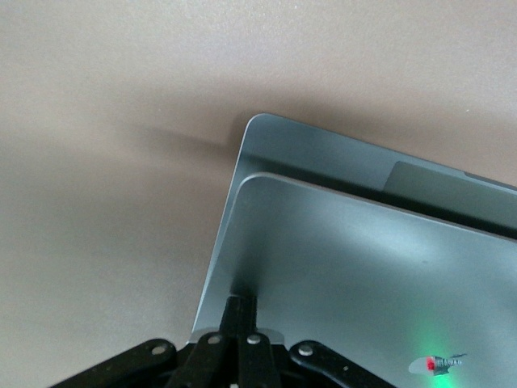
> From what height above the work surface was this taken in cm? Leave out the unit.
16.7
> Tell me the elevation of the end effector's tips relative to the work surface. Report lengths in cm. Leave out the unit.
4.4
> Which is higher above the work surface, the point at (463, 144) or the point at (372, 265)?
point at (372, 265)
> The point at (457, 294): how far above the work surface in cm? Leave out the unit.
3.7
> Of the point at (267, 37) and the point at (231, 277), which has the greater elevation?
point at (231, 277)
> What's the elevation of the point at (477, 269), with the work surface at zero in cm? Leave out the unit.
3.7
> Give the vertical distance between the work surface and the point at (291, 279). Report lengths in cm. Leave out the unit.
3.6
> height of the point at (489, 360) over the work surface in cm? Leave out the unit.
3.8
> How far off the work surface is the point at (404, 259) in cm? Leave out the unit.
3.7
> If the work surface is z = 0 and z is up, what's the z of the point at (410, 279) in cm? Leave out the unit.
3.7
